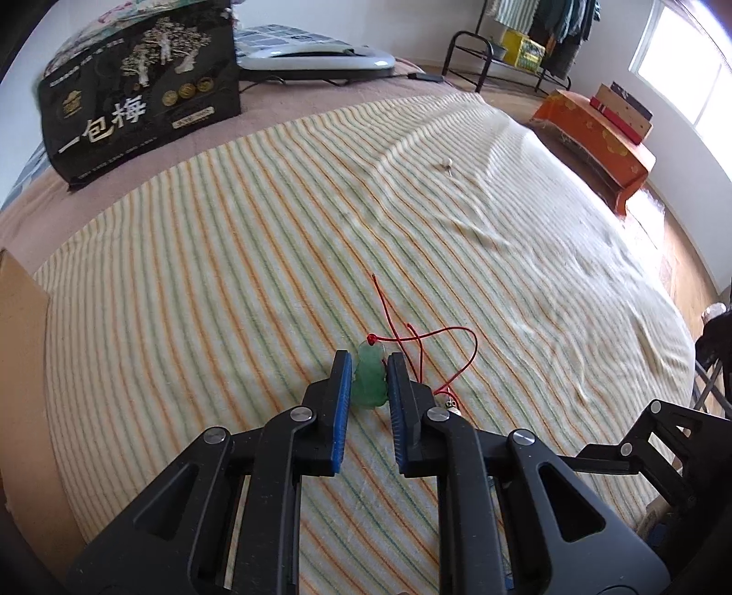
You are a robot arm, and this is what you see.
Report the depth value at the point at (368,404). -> about 115 millimetres
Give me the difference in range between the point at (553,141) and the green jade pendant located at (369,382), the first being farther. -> about 1045 millimetres
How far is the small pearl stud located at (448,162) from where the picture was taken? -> about 225 millimetres
